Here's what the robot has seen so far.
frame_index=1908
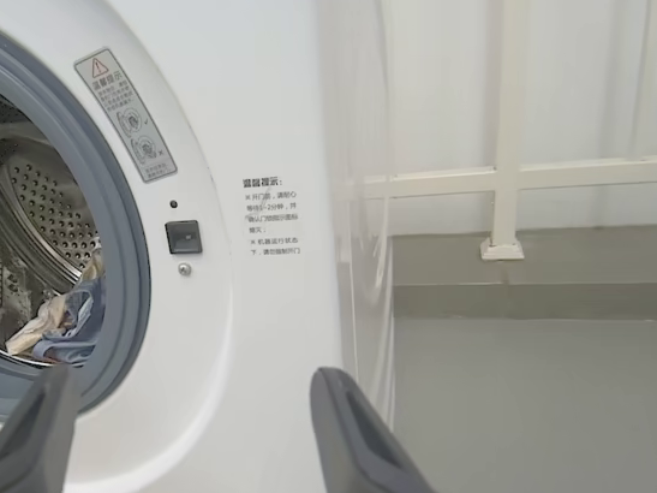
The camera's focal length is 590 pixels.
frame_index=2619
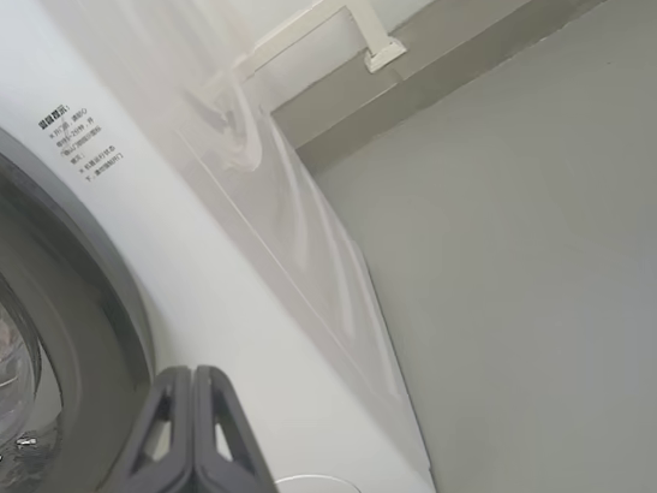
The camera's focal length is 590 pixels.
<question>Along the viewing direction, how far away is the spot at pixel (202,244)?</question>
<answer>I'd say 0.360m.</answer>
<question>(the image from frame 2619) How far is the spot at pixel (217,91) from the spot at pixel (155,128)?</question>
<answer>roughly 0.186m</answer>
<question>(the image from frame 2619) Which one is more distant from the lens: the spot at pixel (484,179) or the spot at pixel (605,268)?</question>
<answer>The spot at pixel (484,179).</answer>
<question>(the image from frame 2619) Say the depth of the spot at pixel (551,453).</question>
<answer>About 0.539m from the camera.</answer>
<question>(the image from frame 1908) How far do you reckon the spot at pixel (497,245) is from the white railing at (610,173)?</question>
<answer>0.189m</answer>
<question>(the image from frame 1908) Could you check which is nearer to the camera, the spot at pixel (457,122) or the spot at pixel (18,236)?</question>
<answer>That would be the spot at pixel (18,236).</answer>
